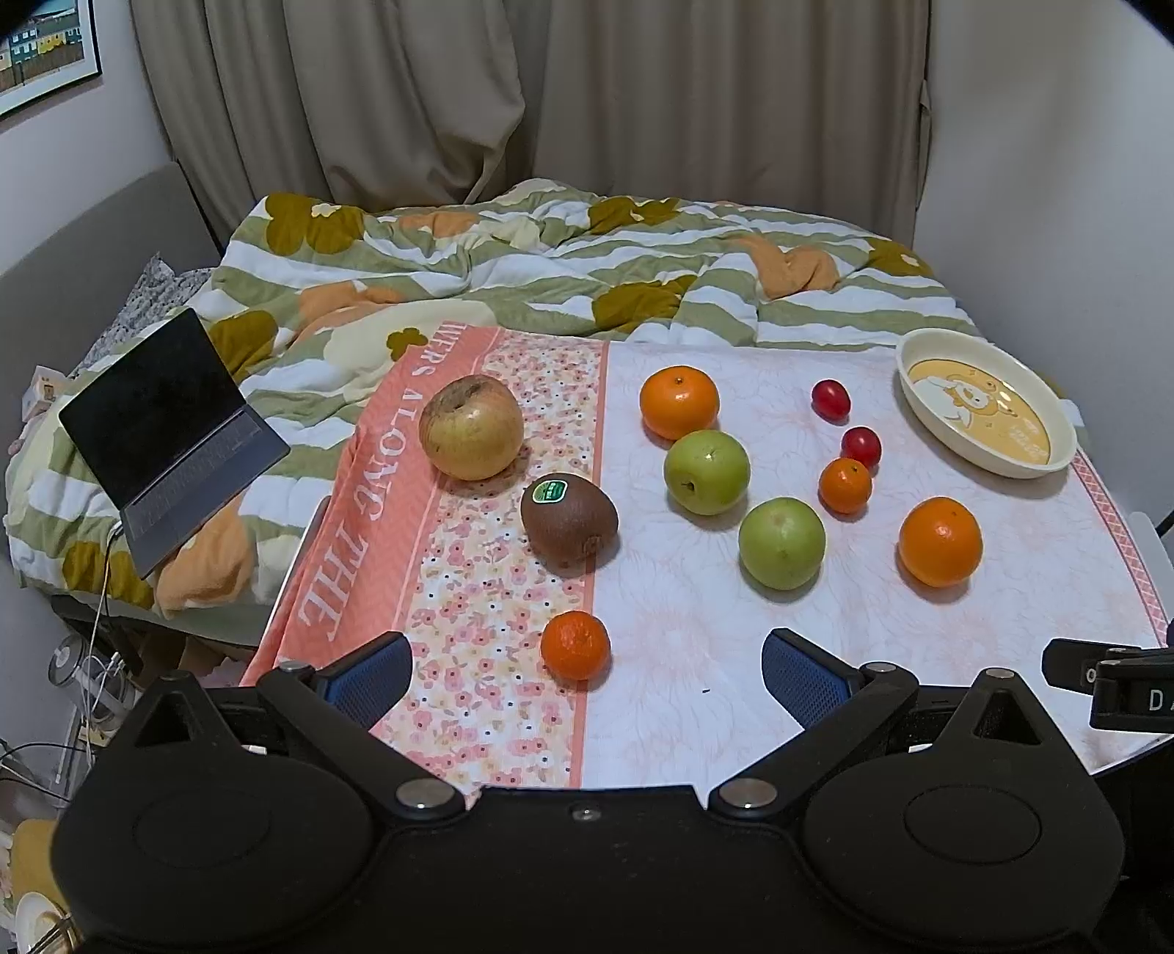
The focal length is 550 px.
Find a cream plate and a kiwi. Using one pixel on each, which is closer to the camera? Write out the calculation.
Cream plate: at (976, 398), depth ≈ 42.8 cm
Kiwi: at (569, 518), depth ≈ 31.3 cm
Comparison: 31.3 < 42.8
Closer to the camera: kiwi
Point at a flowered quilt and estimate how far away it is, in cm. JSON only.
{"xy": [320, 296], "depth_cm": 89.2}
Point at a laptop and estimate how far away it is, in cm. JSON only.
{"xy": [165, 428], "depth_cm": 69.5}
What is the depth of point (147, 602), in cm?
64.6
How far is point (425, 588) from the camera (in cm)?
32.7
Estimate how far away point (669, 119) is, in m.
1.20
